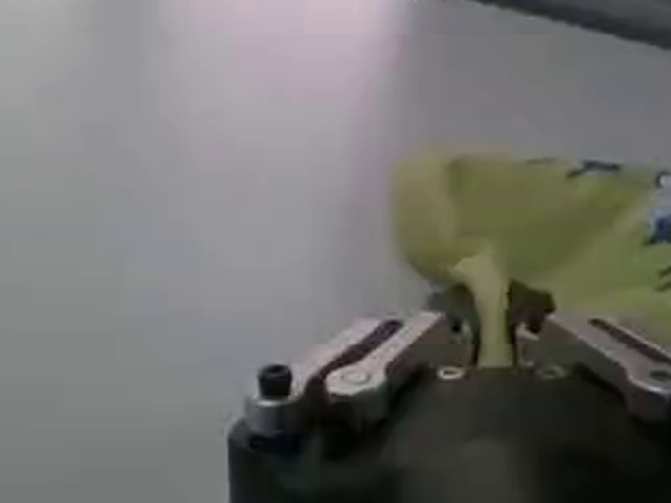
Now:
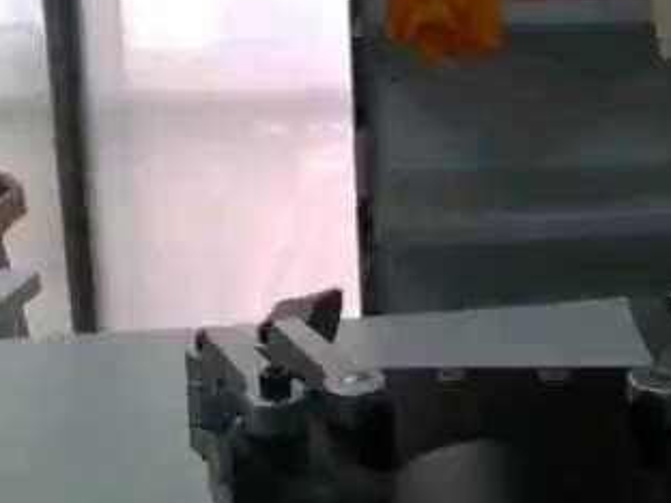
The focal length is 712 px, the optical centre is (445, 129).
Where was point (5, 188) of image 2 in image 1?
out of view
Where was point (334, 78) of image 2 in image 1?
out of view
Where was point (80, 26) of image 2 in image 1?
out of view
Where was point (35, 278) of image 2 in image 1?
out of view
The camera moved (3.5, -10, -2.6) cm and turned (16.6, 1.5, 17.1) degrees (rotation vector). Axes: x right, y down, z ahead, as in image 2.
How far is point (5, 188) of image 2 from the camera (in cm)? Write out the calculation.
Same point in image 1: out of view, so can't triangulate
Estimated depth ≈ 151.9 cm
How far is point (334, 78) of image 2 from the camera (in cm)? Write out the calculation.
Same point in image 1: out of view, so can't triangulate
Estimated depth ≈ 170.4 cm
